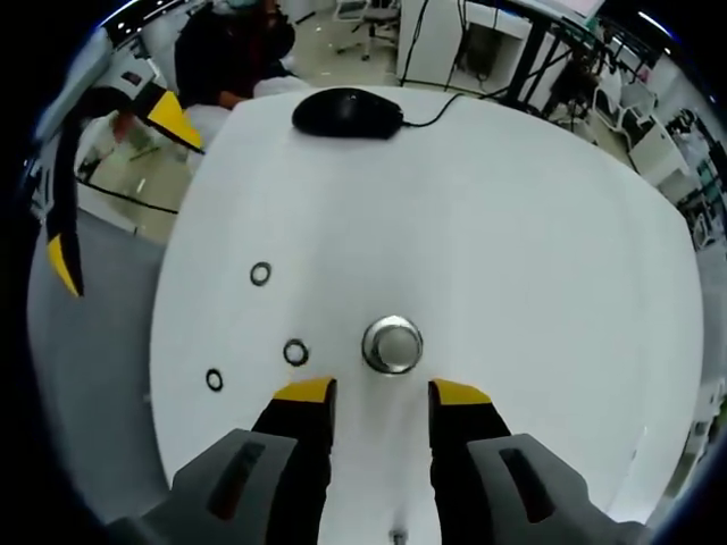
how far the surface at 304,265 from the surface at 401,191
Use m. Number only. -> 0.096
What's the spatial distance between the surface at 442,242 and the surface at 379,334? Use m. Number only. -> 0.084
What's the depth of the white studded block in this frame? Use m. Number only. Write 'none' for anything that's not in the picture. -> none
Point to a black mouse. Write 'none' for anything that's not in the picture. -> 347,111
